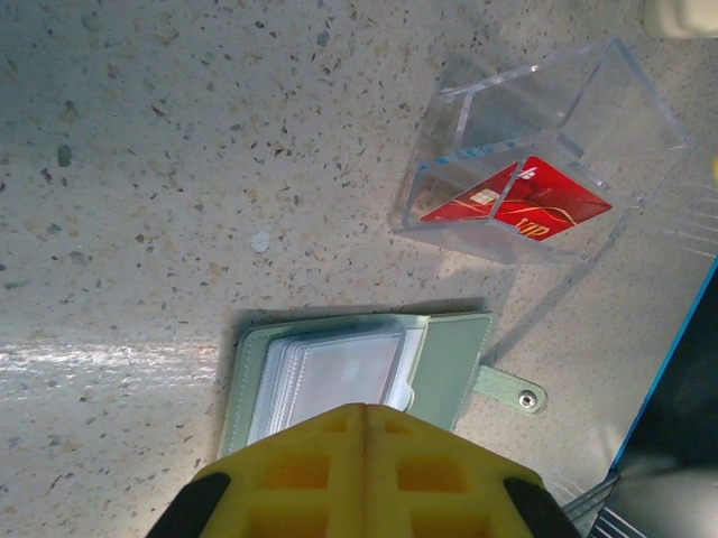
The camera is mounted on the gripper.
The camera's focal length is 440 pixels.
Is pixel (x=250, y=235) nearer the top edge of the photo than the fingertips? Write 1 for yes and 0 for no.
1.
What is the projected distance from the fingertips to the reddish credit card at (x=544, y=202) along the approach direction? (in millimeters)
109 mm.
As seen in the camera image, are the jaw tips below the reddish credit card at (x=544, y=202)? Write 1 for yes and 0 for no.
1.
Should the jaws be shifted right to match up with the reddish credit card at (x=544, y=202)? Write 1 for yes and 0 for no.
1
